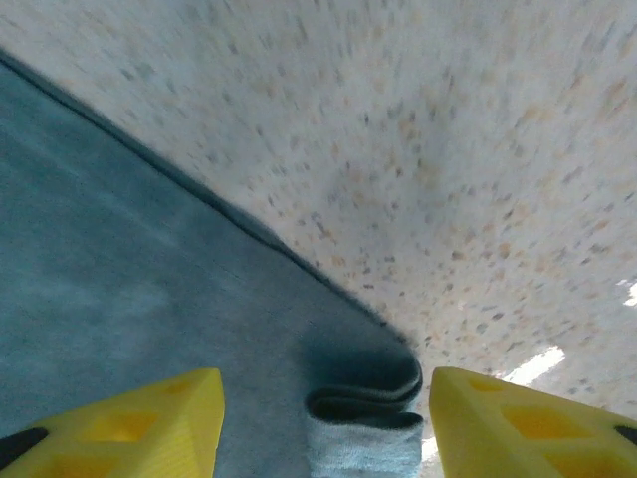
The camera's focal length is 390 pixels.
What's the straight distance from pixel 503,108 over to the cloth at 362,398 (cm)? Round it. They're about 10 centimeters apart.
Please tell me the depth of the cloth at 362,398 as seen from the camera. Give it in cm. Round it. Around 13 centimeters.
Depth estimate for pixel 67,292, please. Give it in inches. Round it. It's about 6 inches away.
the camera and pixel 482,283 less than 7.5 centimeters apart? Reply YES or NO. NO
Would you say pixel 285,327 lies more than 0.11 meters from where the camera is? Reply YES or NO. YES
